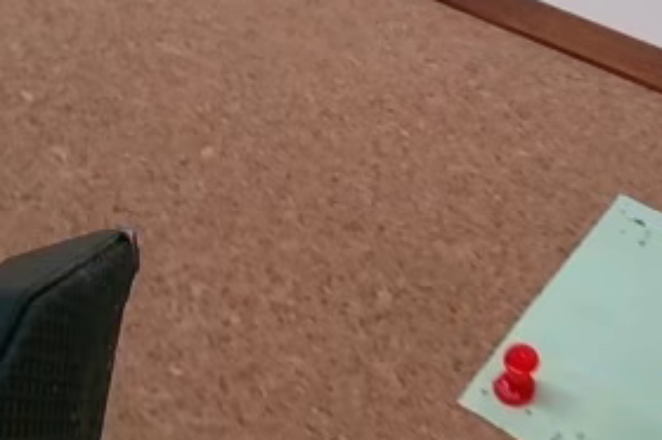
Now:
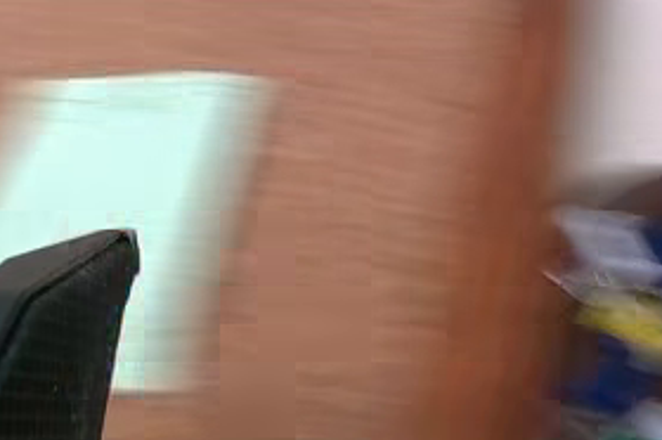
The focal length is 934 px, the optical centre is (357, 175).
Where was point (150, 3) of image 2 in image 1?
out of view
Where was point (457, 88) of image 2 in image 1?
out of view
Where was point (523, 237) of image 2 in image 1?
out of view
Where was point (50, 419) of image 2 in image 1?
on the gripper
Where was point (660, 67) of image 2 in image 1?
out of view
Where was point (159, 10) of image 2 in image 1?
out of view
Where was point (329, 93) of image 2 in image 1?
out of view
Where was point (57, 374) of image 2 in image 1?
on the gripper
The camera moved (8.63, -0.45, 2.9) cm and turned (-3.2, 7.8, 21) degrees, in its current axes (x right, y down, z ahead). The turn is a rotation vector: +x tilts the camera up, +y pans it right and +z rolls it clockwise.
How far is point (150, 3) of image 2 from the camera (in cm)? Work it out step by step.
Match in image 1: out of view, so can't triangulate
Depth: about 21.6 cm
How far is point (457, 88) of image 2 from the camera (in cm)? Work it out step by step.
Match in image 1: out of view, so can't triangulate
Depth: about 18.4 cm
